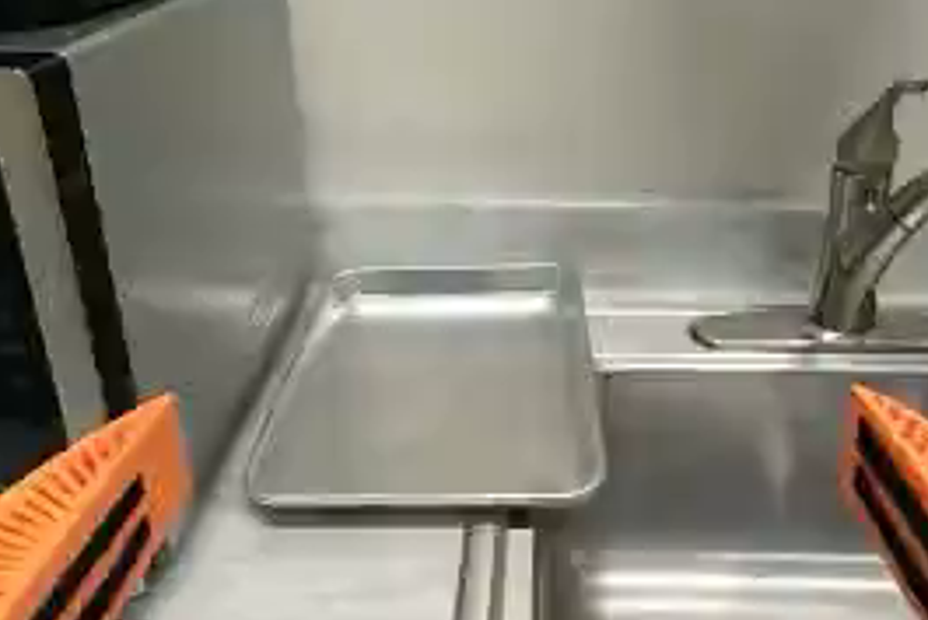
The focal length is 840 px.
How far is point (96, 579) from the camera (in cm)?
14.6
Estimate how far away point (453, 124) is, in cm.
78.2
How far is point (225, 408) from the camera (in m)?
0.565
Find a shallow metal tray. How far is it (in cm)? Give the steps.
Position in the image: (439, 394)
Edges: (281, 388), (593, 388)
Apparent size = 593 - 281 = 312 px
Actual size: about 24.4 cm
Depth = focal length * actual size / apparent size = 840 * 24.4 / 312 = 65.7 cm
